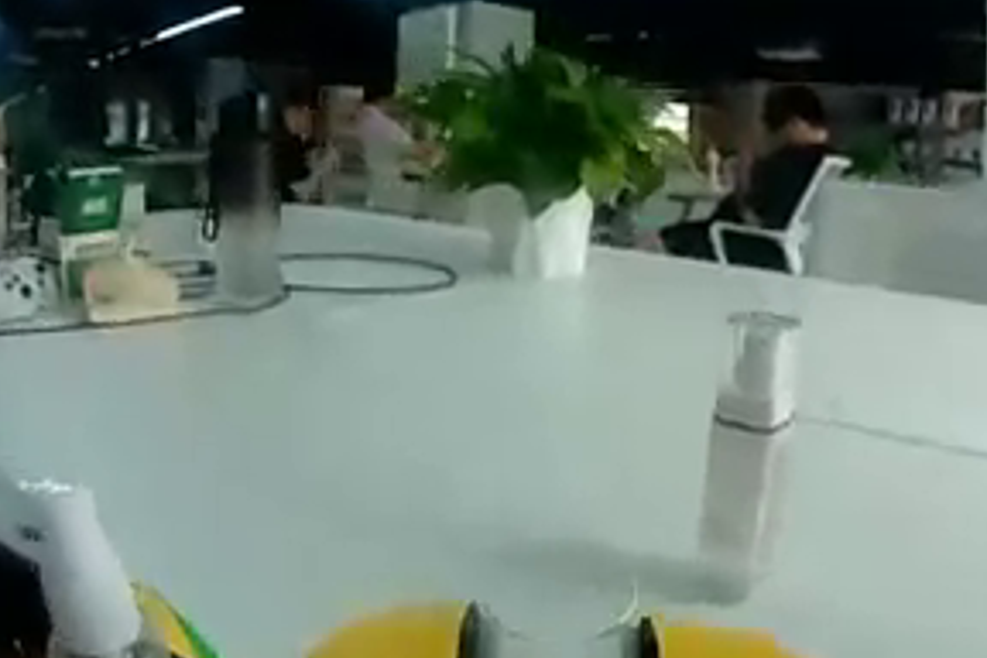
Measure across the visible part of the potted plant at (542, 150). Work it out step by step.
Actual size ≈ 27.0 cm
Opposite edges: (474, 199), (634, 86)
Apparent size = sqrt((634 - 474)^2 + (199 - 86)^2) = 196 px
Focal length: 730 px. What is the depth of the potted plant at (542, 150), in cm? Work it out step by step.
Distance from the camera = focal length * actual size / apparent size = 730 * 27.0 / 196 = 100.6 cm
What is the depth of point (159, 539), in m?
0.28
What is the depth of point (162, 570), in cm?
26.1
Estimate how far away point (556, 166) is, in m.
0.93
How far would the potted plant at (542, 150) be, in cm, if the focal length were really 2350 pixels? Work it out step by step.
Distance from the camera = focal length * actual size / apparent size = 2350 * 27.0 / 196 = 323.7 cm
